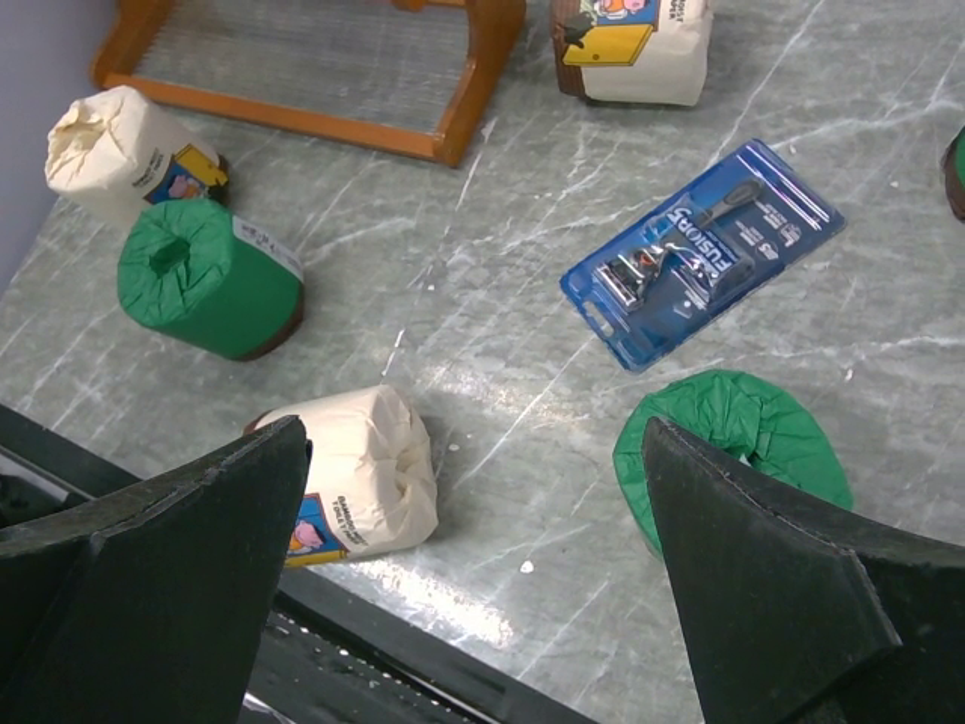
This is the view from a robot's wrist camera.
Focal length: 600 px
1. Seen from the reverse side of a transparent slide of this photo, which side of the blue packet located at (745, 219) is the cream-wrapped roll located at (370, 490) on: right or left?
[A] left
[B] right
[B]
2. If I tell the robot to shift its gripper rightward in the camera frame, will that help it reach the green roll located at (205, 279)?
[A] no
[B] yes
[A]
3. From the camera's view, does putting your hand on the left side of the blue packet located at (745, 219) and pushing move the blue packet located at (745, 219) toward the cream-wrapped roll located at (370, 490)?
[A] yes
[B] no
[B]
